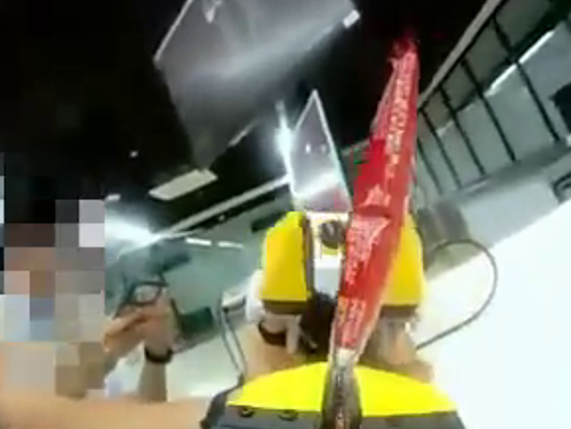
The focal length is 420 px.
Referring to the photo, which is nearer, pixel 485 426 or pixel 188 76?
pixel 485 426

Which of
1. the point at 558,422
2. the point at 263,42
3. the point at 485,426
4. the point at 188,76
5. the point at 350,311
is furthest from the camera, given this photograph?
the point at 188,76

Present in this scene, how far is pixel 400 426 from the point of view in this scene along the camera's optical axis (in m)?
0.076

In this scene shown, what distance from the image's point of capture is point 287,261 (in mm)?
232

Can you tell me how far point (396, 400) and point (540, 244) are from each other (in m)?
0.572

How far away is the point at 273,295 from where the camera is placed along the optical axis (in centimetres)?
22.2

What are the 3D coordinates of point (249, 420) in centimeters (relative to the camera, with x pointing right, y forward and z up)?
(-0.9, 8.4, -4.5)

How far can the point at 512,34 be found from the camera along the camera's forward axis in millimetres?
3665

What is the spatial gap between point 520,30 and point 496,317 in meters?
4.330

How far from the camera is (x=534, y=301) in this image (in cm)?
35.3

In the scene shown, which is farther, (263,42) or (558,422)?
(263,42)

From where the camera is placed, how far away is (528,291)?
15.26 inches

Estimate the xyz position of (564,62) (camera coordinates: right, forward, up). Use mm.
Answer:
(2644, 3153, 1412)

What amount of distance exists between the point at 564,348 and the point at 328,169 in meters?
0.522

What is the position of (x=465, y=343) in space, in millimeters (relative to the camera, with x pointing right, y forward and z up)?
(164, 356, -125)

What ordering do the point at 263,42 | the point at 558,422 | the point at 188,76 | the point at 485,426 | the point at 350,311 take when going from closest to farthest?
1. the point at 350,311
2. the point at 558,422
3. the point at 485,426
4. the point at 263,42
5. the point at 188,76

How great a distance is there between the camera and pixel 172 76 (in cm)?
103.6

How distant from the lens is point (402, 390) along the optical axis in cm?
9.1

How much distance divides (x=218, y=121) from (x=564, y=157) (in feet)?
6.074

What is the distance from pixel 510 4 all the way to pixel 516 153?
1799 mm

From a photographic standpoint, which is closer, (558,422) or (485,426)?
(558,422)

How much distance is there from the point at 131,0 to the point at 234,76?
6.069ft

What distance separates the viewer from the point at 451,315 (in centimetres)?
46.2
